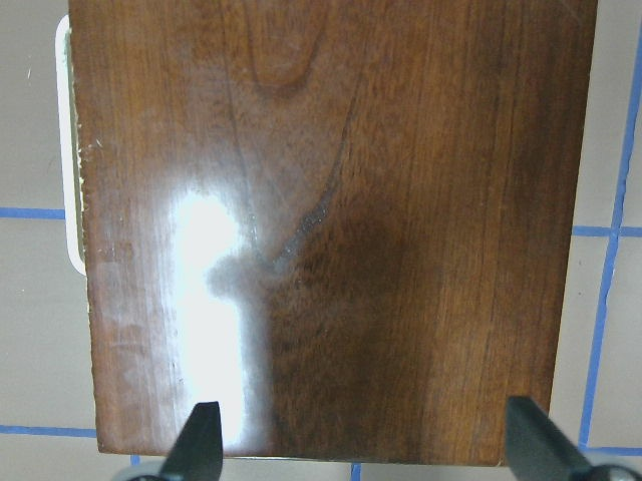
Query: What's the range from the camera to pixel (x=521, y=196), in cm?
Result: 24.1 cm
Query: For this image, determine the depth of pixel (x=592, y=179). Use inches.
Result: 17.6 in
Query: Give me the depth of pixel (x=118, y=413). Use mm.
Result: 267 mm
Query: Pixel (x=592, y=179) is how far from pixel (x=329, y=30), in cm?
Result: 34.1 cm
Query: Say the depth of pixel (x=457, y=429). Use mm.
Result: 269 mm
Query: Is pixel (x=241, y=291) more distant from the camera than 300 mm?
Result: no
